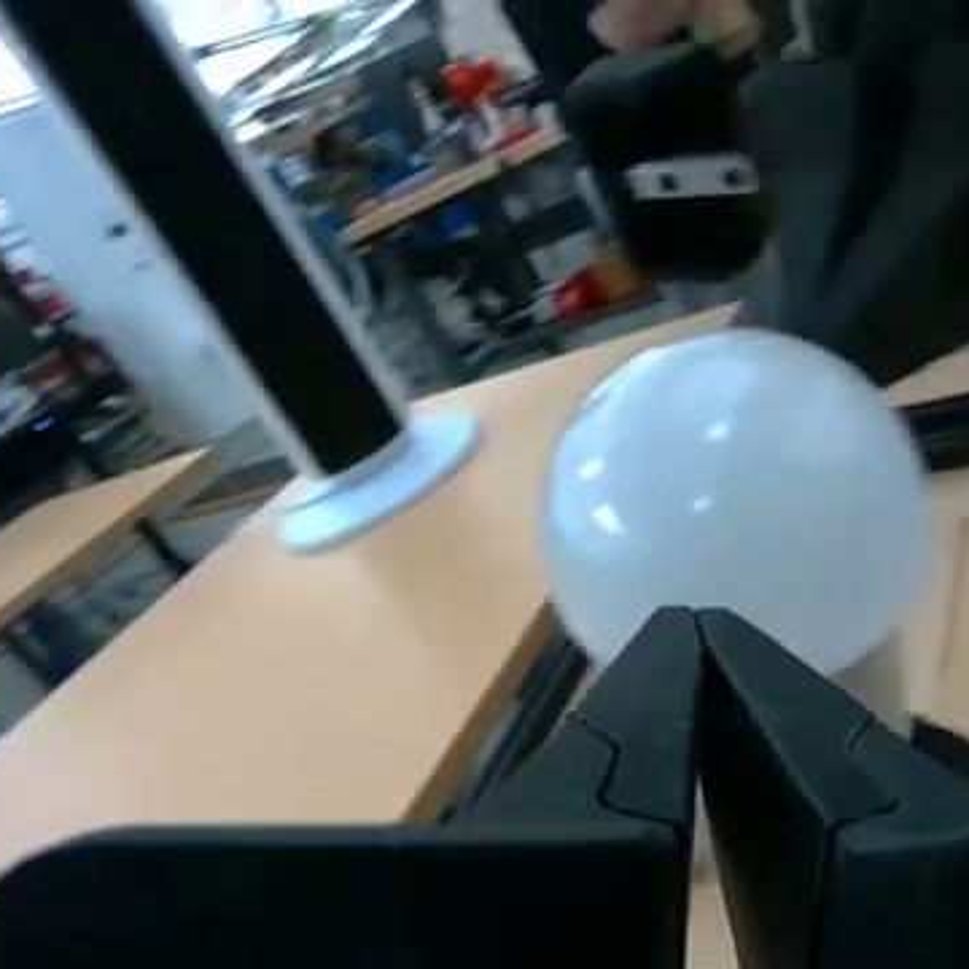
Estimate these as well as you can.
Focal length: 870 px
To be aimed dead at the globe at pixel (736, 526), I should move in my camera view up.
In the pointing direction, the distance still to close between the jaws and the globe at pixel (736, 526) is 1.2 centimetres.
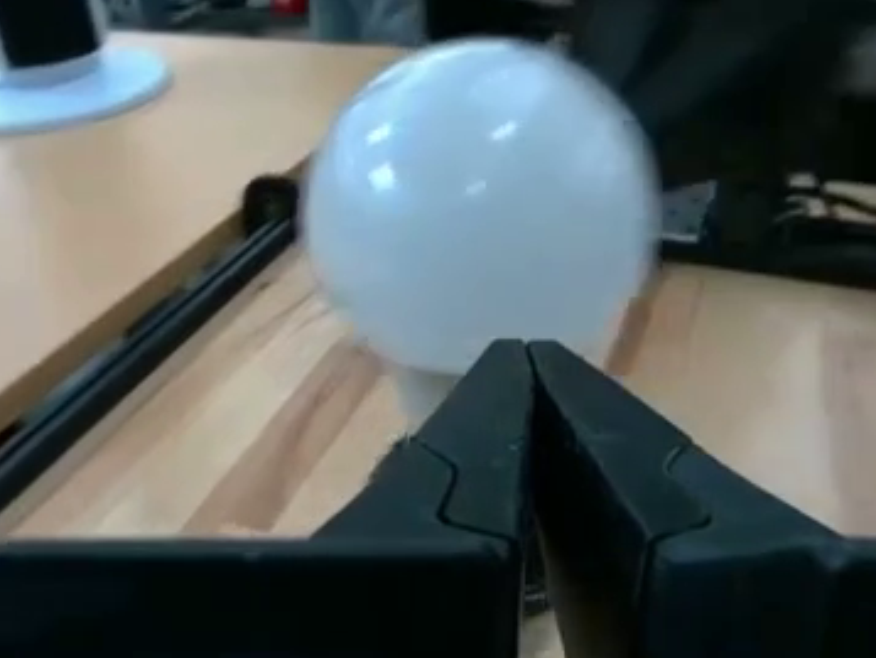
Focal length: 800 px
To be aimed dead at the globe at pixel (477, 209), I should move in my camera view up.
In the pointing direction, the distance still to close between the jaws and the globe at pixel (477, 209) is 0.8 centimetres.
